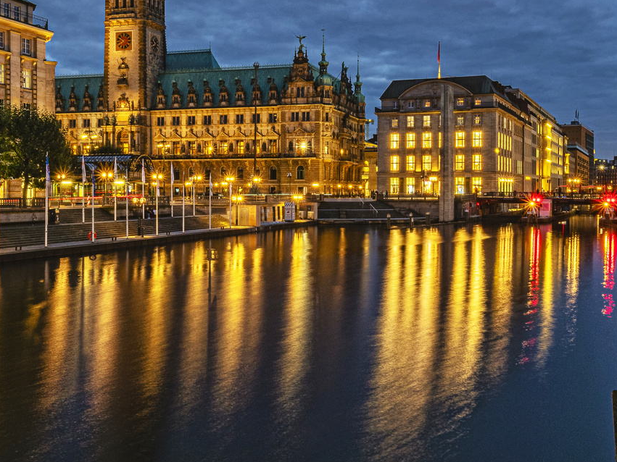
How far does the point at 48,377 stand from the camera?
1952cm

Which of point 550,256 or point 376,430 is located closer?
point 376,430

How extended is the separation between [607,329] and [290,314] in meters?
13.2

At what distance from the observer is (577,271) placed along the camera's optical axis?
48.5 metres

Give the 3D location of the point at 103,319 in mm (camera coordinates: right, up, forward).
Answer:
(-8349, -3568, 27785)

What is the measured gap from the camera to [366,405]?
57.9 feet

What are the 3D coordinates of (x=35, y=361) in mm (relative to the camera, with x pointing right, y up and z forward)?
(-8408, -3985, 21123)

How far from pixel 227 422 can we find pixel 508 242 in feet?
209

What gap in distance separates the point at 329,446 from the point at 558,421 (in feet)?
19.8

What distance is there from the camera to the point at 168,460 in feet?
46.2

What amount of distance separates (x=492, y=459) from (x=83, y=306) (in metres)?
21.4

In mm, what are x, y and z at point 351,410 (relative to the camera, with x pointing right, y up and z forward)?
(1071, -4443, 17257)

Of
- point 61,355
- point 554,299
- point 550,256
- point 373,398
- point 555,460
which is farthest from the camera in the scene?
point 550,256

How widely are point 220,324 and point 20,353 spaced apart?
7.73 m

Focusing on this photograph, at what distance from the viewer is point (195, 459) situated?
14208 mm

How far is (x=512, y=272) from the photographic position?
47.1 m

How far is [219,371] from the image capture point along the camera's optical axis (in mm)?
20448

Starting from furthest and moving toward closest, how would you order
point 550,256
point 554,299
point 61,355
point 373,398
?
1. point 550,256
2. point 554,299
3. point 61,355
4. point 373,398

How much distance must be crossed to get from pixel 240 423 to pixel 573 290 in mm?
28631

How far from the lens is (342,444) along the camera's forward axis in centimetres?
1500

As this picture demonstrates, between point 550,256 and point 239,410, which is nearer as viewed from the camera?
point 239,410

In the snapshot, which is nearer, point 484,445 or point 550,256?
point 484,445

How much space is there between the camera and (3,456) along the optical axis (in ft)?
46.3
